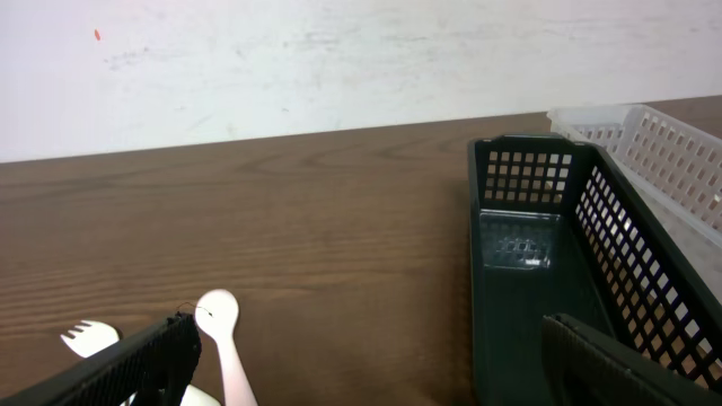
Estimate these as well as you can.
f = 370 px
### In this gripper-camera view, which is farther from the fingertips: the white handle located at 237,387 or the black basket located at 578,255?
The black basket

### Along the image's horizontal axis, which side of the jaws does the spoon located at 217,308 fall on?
Left

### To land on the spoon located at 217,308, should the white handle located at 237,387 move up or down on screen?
Up

